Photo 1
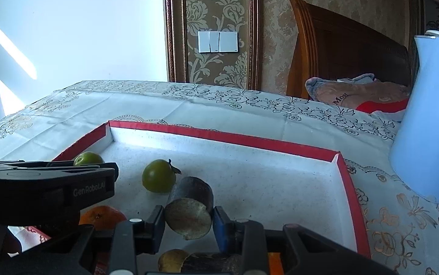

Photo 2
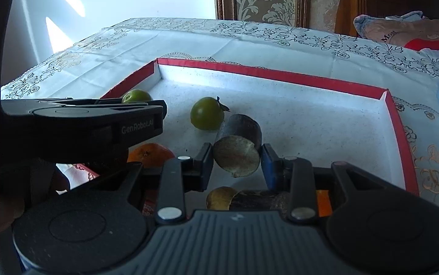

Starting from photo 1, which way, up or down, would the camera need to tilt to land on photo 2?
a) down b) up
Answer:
a
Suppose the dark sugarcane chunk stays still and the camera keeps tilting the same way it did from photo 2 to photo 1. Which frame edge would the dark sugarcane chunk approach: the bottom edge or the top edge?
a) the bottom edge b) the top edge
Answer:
a
